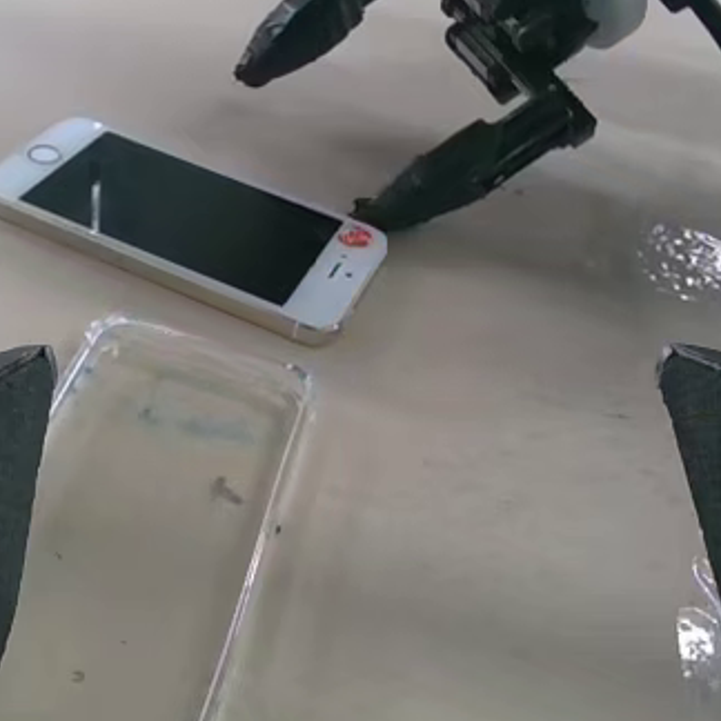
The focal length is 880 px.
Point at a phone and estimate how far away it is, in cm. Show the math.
Pixel: (181, 223)
Edge pixels: (6, 158), (361, 293)
Size in pixels = √((361 - 6)² + (293 - 158)²) = 380 px
True size ≈ 11.7 cm
Depth = focal length · true size / size in pixels = 880 · 11.7 / 380 = 27.1 cm
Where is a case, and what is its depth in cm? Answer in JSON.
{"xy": [134, 584], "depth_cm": 17.9}
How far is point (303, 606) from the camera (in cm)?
18.1
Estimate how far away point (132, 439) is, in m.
0.206
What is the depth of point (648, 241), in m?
0.307
